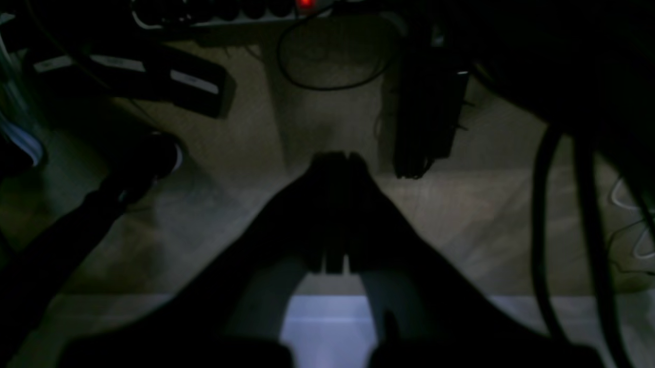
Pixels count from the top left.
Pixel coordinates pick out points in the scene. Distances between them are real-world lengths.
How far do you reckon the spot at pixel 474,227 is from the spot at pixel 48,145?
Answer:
About 104.8 cm
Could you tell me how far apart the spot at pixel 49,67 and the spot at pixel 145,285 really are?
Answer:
About 79.0 cm
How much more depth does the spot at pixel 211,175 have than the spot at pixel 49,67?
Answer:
About 20.0 cm
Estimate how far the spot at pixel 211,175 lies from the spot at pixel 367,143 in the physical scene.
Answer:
About 36.6 cm
